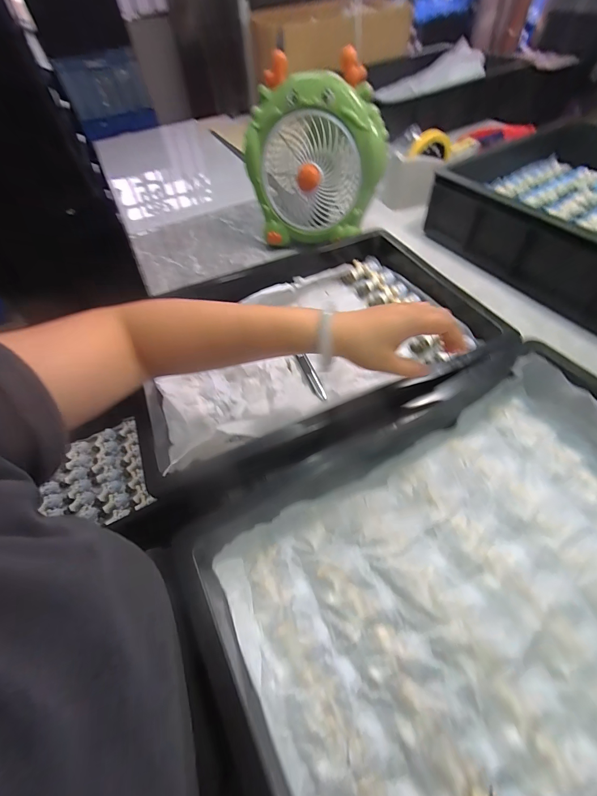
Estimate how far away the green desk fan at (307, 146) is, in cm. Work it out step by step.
Edges: (279, 48), (279, 248)
Real size ≈ 38.0 cm
Apparent size = 248 - 48 = 200 px
Focal length ≈ 320 px
Distance from the camera = focal length * real size / apparent size = 320 * 38.0 / 200 = 60.8 cm
